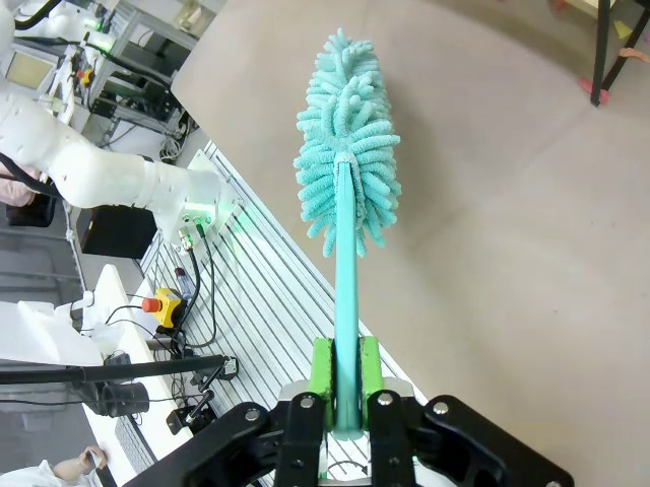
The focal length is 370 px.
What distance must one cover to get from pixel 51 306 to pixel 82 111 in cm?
133.8

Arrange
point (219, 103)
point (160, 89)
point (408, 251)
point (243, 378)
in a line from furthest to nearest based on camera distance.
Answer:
point (160, 89)
point (243, 378)
point (219, 103)
point (408, 251)

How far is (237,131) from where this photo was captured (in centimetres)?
63.2

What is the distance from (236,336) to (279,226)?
0.259 m

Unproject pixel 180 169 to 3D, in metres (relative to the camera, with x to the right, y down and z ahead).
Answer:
(-0.322, -0.187, 0.769)

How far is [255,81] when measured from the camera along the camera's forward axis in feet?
2.037

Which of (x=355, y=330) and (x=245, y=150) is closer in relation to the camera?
(x=355, y=330)

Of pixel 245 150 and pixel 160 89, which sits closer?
pixel 245 150

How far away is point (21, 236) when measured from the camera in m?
2.828

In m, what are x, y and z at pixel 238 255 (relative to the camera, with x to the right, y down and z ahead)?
(-0.187, 0.005, 0.790)

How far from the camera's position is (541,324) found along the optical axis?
34.2cm

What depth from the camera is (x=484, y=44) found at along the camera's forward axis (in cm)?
39.6

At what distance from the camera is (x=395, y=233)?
449mm

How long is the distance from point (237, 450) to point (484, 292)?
35.5 cm

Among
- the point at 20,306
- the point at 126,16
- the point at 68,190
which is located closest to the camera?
the point at 68,190

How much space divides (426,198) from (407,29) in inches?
10.33

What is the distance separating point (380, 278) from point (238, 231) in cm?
43.7

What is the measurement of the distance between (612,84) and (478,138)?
0.633 ft

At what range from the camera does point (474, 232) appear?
0.395 meters

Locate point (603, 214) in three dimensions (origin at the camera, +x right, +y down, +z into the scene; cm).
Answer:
(30.1, -4.1, 31.2)

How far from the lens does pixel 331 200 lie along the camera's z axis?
0.212 metres

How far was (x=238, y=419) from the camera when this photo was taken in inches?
3.87
